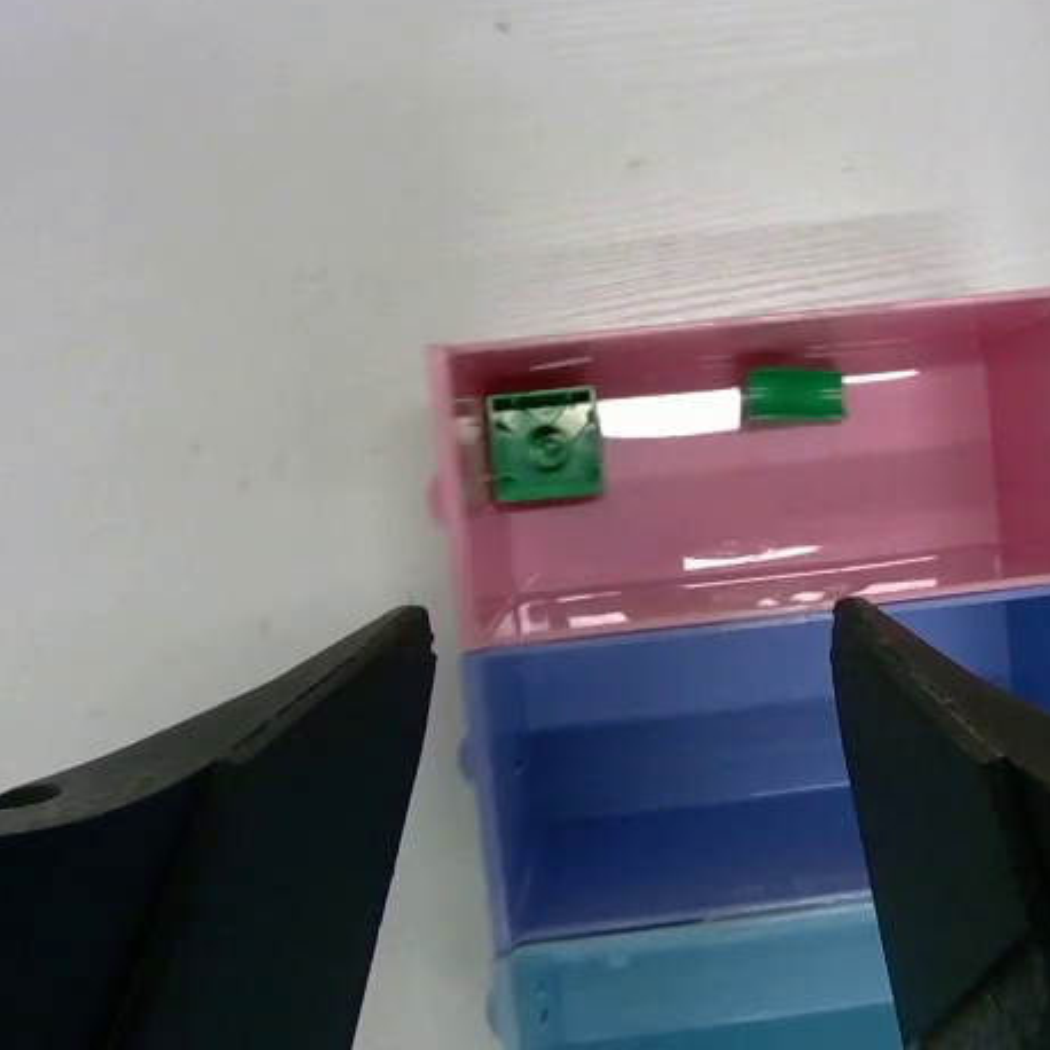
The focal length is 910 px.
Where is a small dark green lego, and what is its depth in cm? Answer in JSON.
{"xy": [544, 432], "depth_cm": 26.6}
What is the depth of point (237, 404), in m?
0.284
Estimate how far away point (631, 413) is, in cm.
28.8
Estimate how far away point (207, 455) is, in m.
0.284
